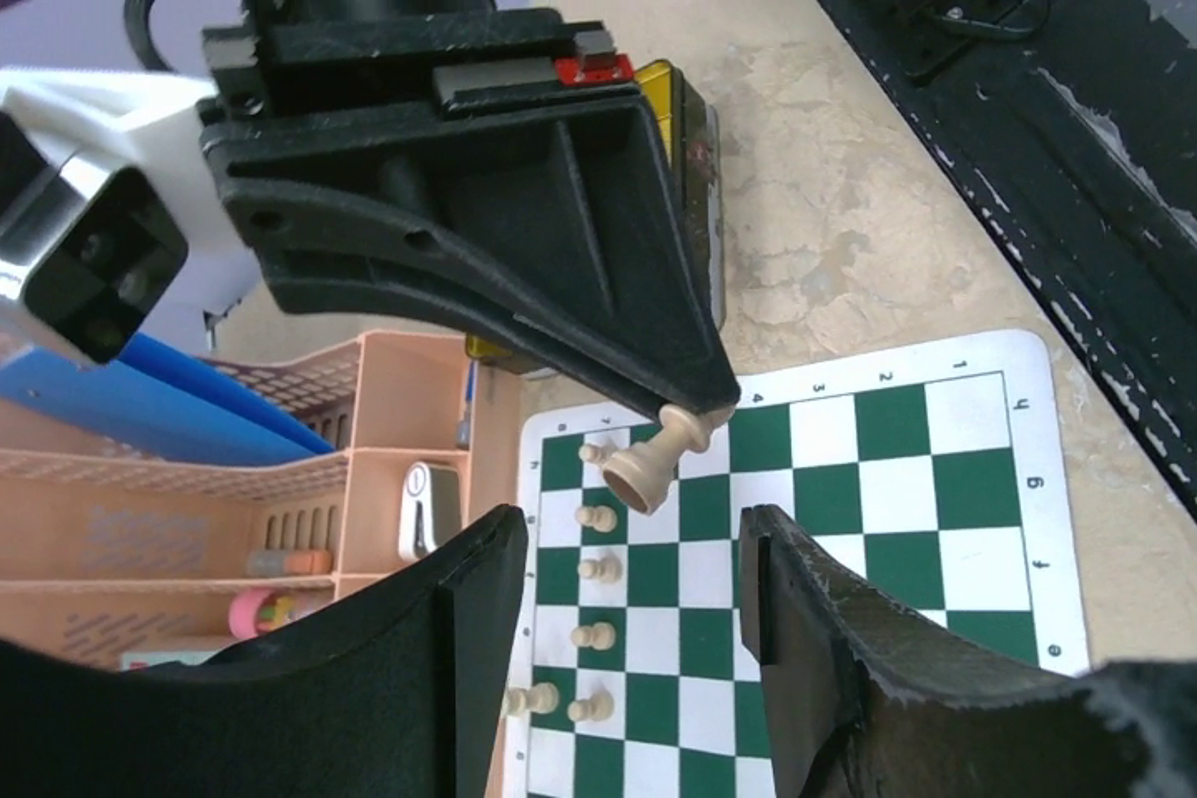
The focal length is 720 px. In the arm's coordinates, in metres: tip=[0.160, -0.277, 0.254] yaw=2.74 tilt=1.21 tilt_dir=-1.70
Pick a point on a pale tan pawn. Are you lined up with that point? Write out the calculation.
Pale tan pawn: pixel (640, 464)
Going straight down, the gripper lands at: (950, 578)
Offset right in the picture ≈ -0.011 m
Offset up in the picture ≈ 0.017 m
Picture right, in the arm's axes = (cos(yaw), sin(yaw)) = (cos(2.74), sin(2.74)) = (-0.920, 0.391)
Picture up, in the arm's axes = (-sin(yaw), cos(yaw)) = (-0.391, -0.920)
Move = offset right × picture right + offset up × picture up = -0.011 × (-0.920, 0.391) + 0.017 × (-0.391, -0.920) = (0.003, -0.020) m
Goal = tip + move = (0.160, -0.277) + (0.003, -0.020) = (0.163, -0.297) m
Distance to move = √(0.003² + (-0.020)²) = 0.02022 m
Lined up (within 0.02 m)? 0.02022 ≥ 0.02, so no
